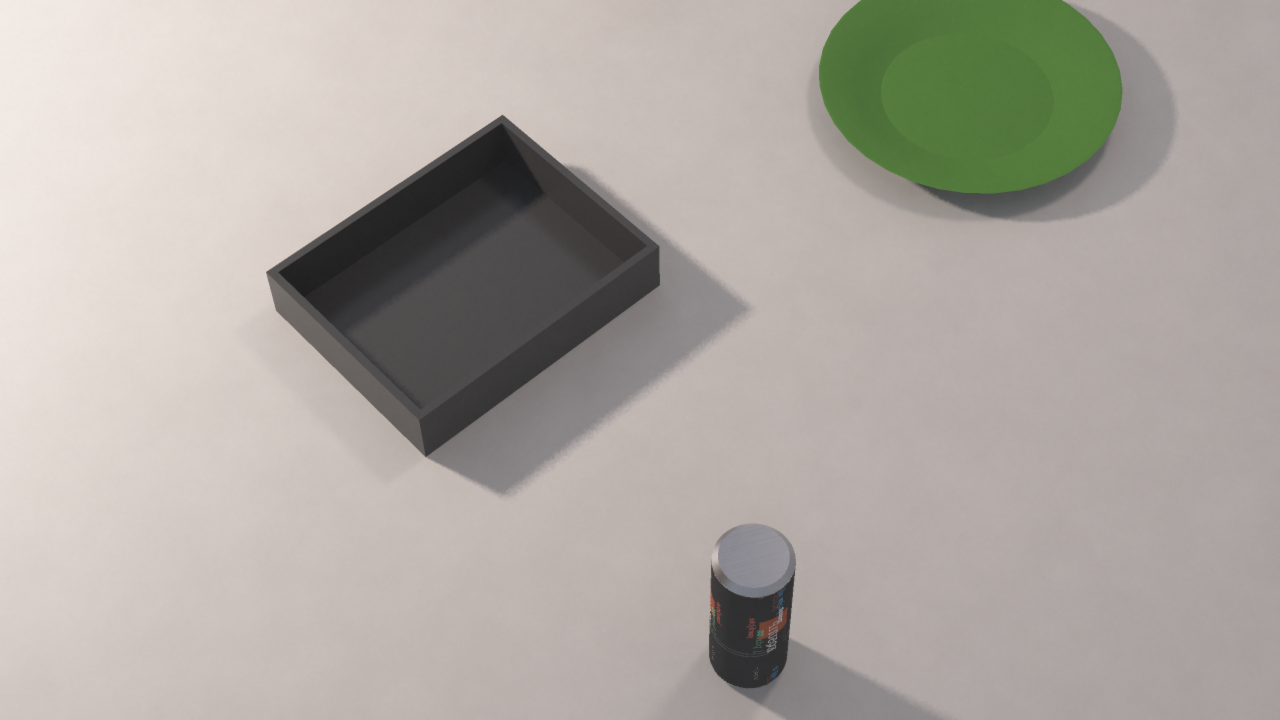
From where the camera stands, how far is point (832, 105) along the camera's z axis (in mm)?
1657

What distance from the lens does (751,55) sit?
172.2 cm

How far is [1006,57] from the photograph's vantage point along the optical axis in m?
1.71

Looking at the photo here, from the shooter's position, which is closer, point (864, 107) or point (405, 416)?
point (405, 416)

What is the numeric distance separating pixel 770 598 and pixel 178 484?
0.47 meters

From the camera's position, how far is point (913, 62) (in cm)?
170.9

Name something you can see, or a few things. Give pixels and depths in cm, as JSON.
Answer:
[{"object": "plate", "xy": [971, 90], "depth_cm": 168.9}, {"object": "tray", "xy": [464, 282], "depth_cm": 158.2}]

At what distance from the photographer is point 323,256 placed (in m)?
1.56

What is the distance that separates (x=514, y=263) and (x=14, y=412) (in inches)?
15.35

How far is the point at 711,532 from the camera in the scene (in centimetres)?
145.1

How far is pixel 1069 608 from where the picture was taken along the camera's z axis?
141.2cm

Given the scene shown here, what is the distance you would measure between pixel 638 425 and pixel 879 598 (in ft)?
0.73

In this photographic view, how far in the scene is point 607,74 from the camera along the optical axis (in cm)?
171.1

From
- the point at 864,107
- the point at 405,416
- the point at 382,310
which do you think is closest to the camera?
the point at 405,416

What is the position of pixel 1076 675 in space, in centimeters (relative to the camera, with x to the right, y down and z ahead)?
(29.4, 21.2, 138.2)

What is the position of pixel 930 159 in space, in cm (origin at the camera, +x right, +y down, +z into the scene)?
(23.2, -16.0, 164.2)

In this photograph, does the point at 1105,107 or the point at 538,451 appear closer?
the point at 538,451

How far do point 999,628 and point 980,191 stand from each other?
0.37 m
